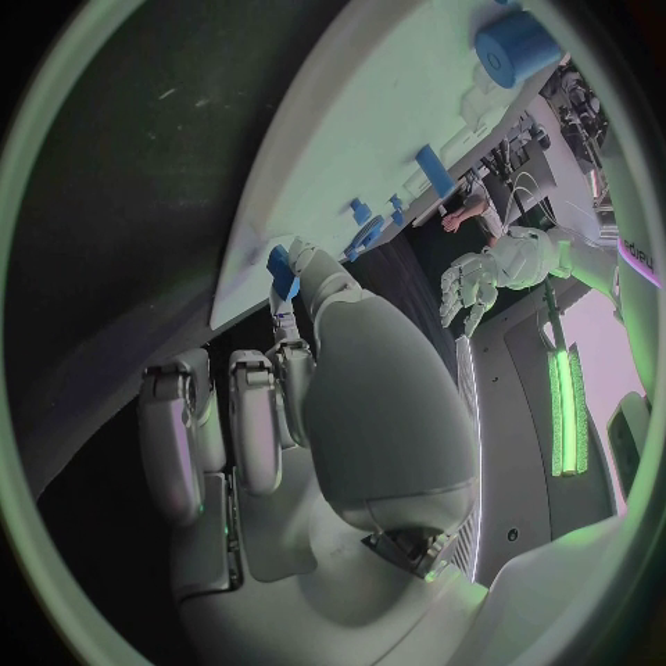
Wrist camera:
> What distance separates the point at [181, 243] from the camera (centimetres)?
It's about 7.0 centimetres away.
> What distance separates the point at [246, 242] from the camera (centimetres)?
It's about 10.1 centimetres away.
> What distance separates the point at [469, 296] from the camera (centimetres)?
It's about 31.1 centimetres away.
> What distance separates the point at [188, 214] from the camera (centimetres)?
It's about 6.1 centimetres away.
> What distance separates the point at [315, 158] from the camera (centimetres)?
It's about 6.6 centimetres away.
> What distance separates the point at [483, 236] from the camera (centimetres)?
It's about 162.7 centimetres away.
